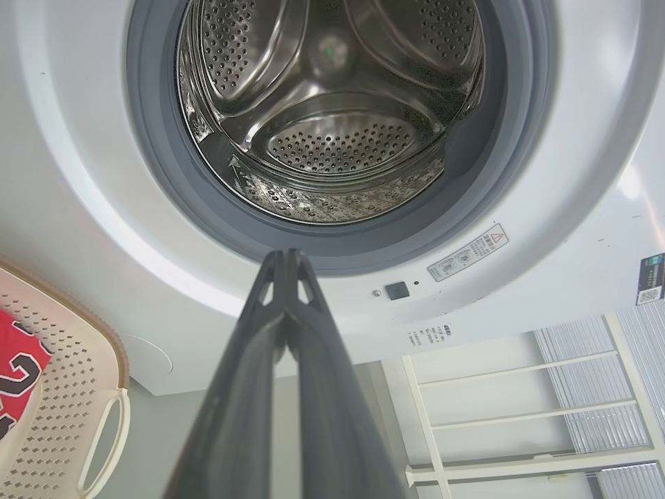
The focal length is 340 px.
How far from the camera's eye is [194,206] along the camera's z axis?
34.1cm

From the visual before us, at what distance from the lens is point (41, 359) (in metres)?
0.37

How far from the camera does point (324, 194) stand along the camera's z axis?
722 mm

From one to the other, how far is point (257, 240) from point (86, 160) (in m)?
0.19

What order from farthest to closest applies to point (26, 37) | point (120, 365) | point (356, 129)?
point (356, 129) → point (120, 365) → point (26, 37)

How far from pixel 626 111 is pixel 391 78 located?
0.42 m

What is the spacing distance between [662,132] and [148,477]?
76.6 cm

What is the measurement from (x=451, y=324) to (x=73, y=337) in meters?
0.45

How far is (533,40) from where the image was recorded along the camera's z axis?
9.75 inches

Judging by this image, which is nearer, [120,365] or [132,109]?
[132,109]

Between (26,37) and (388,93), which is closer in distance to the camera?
(26,37)

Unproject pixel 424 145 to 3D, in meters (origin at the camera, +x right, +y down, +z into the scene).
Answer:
(0.182, -0.207, 0.700)

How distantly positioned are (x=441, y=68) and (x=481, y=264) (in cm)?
39.3

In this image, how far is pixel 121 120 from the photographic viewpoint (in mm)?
288

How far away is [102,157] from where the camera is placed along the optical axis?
0.31m

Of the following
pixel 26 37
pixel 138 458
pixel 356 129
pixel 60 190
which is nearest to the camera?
pixel 26 37

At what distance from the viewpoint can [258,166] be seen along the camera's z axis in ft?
2.29

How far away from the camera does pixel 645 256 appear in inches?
13.21

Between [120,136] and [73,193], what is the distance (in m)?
0.08

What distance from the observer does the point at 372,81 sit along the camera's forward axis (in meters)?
0.62

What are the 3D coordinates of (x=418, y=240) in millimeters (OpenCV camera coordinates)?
(84, -9, 354)

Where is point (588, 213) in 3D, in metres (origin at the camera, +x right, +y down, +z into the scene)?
(0.217, -0.031, 0.310)

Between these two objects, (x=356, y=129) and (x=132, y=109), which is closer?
(x=132, y=109)
